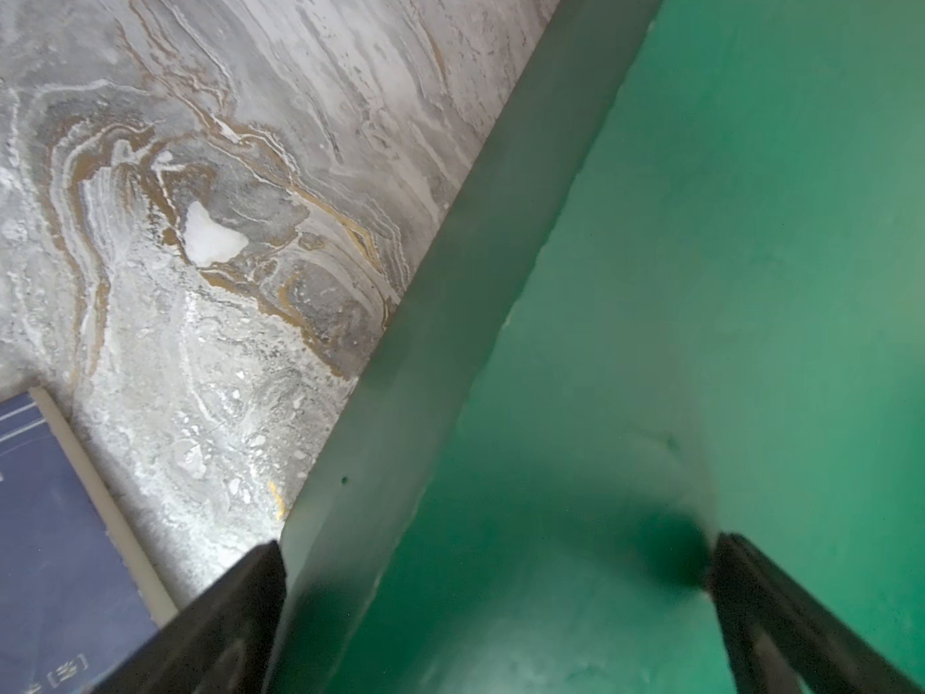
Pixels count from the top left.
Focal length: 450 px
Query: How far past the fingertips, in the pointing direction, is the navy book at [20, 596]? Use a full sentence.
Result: Depth-wise, along the approach, the navy book at [20, 596] lies in front of the fingers by 2.1cm.
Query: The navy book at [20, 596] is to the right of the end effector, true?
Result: no
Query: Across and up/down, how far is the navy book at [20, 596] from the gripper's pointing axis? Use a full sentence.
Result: The in-plane displacement from the gripper axis to the navy book at [20, 596] amounts to 14.5cm left and 4.7cm down.
